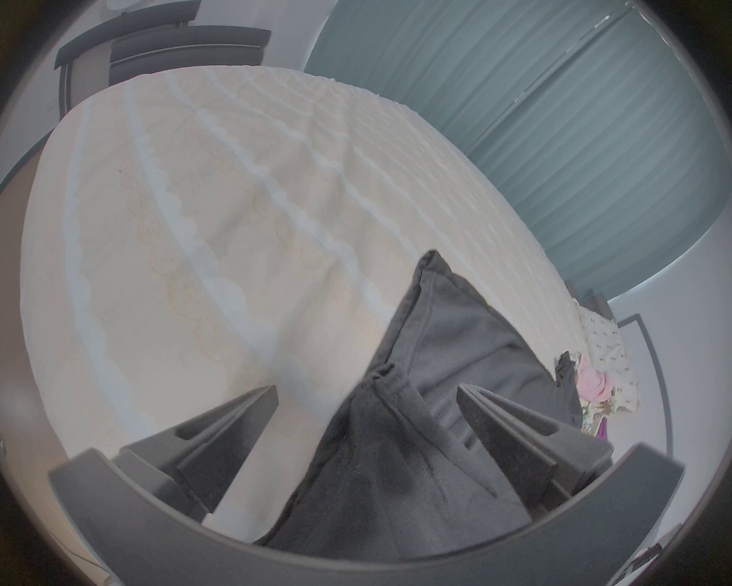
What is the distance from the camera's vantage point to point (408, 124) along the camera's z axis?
21.39 inches

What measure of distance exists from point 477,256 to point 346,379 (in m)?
0.272

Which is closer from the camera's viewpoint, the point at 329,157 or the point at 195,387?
the point at 195,387

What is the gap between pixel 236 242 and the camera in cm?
10.8

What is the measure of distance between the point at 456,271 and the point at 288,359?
202 millimetres

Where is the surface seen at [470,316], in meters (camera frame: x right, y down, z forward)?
(0.106, 0.023, 0.185)

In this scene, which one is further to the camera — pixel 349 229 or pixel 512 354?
pixel 512 354

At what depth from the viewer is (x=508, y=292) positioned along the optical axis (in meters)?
0.287

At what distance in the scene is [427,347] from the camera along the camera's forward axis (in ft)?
0.462

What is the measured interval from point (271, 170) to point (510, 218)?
2.725 feet

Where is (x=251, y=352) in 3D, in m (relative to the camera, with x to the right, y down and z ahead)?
(-0.057, 0.030, 0.089)

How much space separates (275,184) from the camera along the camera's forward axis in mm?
142

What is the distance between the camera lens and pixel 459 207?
1.102ft

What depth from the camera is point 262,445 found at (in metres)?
0.072

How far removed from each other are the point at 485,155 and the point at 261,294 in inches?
63.34

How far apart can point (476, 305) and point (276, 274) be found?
0.197m

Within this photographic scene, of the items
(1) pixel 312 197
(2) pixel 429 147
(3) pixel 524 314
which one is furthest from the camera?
(2) pixel 429 147

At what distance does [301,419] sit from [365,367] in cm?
4.7

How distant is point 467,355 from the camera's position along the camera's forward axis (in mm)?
159

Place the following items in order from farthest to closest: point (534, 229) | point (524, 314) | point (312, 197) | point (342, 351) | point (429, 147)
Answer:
point (534, 229)
point (429, 147)
point (524, 314)
point (312, 197)
point (342, 351)

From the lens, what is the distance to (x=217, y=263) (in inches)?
3.84

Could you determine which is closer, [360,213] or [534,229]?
[360,213]

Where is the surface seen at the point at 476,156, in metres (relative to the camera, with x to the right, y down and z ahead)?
(0.773, -0.950, 1.093)
